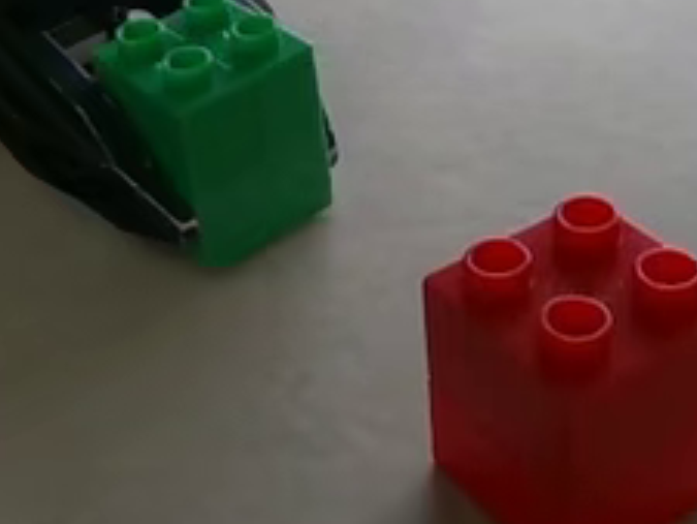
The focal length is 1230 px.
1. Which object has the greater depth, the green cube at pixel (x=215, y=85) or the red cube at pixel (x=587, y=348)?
The green cube
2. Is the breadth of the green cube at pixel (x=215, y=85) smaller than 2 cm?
No
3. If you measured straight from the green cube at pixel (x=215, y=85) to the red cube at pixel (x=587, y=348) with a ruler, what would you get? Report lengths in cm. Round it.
10 cm
